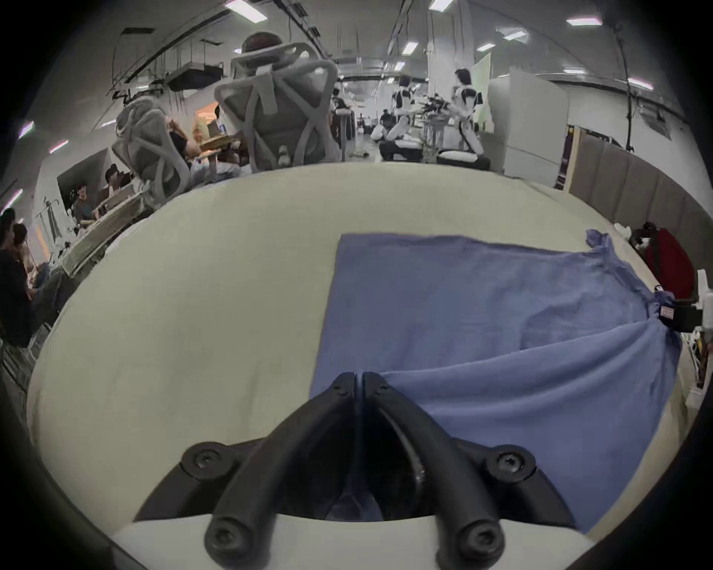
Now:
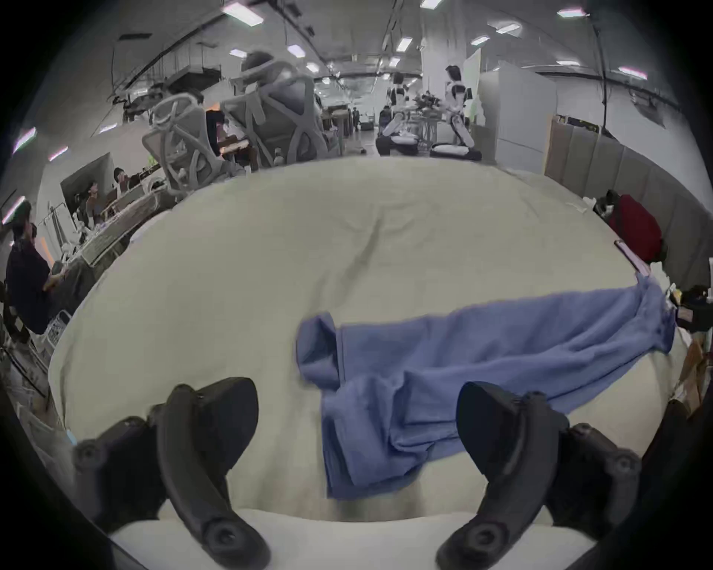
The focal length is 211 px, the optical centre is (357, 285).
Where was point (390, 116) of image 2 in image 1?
[395, 119]
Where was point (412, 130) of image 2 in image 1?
[416, 135]
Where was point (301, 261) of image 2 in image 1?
[248, 402]
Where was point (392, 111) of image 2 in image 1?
[397, 114]
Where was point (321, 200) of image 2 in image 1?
[304, 231]
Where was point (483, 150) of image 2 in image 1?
[492, 158]
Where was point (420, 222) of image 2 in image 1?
[477, 294]
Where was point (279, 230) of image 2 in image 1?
[224, 296]
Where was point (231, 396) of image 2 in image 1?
on the gripper
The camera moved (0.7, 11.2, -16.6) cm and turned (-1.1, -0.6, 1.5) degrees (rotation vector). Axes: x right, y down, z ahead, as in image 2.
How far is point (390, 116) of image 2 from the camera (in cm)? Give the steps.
Match in image 1: (395, 119)
Lens distortion: too large to triangulate
Estimated depth ≈ 283.6 cm
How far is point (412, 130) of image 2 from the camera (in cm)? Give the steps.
Match in image 1: (416, 135)
Lens distortion: too large to triangulate
Estimated depth ≈ 308.5 cm
